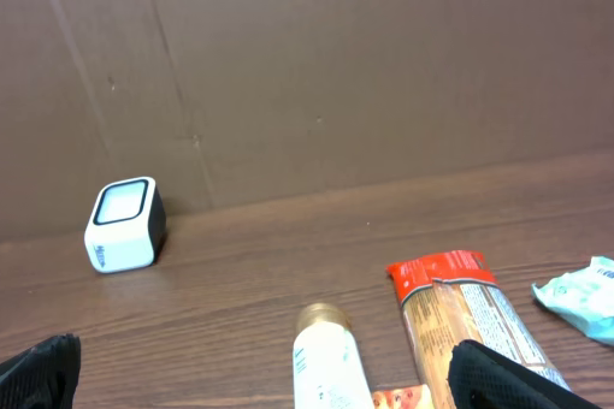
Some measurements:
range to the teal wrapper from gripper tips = 311 mm
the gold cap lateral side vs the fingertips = Right
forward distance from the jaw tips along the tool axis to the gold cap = 171 mm
